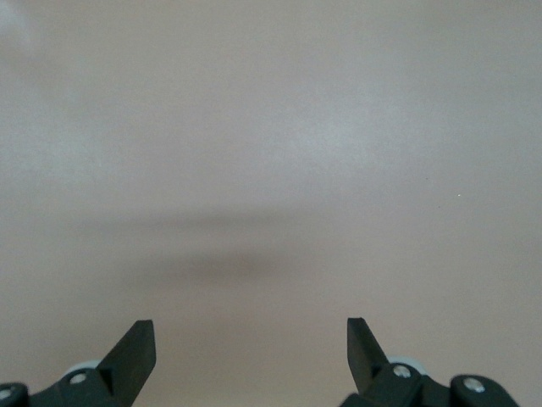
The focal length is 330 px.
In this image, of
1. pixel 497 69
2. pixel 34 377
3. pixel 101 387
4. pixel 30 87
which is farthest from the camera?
pixel 34 377

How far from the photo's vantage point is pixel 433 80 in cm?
57.3

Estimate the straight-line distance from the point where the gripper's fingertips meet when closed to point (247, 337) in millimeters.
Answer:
515

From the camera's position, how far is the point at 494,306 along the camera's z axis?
611 mm

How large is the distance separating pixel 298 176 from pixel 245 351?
14.02 inches

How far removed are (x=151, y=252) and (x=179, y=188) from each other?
136 mm

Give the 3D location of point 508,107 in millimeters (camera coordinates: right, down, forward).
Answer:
(415, -172, 572)

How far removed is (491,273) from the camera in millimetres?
604

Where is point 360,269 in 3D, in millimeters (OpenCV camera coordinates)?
(164, 121, 615)

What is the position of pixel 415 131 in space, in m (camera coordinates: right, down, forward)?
(0.254, -0.132, 0.583)

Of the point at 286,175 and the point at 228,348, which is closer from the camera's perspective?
the point at 286,175

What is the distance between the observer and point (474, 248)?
60.1 cm

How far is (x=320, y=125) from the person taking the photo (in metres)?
0.590

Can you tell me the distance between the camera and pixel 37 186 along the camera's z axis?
0.624 metres

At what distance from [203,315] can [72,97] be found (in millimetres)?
479

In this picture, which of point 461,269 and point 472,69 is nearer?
point 472,69

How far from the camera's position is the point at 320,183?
60.1 centimetres

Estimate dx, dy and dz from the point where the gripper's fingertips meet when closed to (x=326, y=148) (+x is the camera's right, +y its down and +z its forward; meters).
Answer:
(0.107, -0.161, 0.430)

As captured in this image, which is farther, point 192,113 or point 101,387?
point 192,113

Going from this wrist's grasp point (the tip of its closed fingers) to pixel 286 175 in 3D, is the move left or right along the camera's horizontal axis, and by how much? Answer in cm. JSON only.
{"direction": "right", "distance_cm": 3.6}

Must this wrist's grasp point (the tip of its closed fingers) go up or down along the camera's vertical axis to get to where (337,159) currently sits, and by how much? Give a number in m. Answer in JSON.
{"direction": "up", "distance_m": 0.141}

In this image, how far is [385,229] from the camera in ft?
1.984

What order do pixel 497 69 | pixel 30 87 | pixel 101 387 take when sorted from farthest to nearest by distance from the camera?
1. pixel 30 87
2. pixel 497 69
3. pixel 101 387

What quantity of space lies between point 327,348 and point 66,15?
785 mm

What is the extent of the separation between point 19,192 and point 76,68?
26.2cm

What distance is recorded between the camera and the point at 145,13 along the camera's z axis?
22.91 inches

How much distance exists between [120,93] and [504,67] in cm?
68.5
